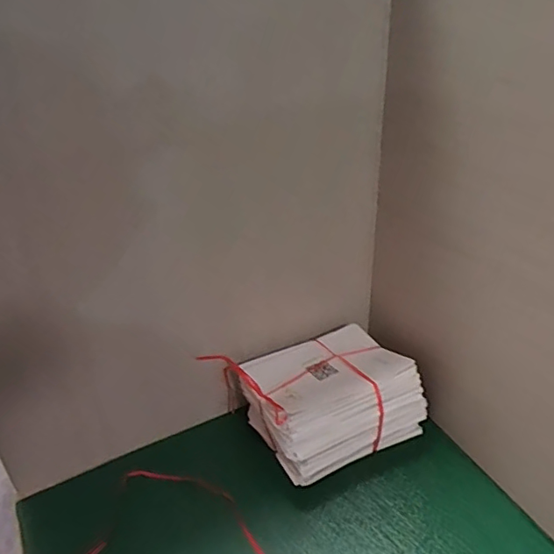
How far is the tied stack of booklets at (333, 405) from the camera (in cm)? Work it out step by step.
Edges: (250, 424), (415, 363)
True size ≈ 26.0 cm
Size in pixels = √((415 - 250)² + (424 - 363)²) = 176 px
Focal length ≈ 530 px
Depth = focal length × true size / size in pixels = 530 × 26.0 / 176 = 78.3 cm
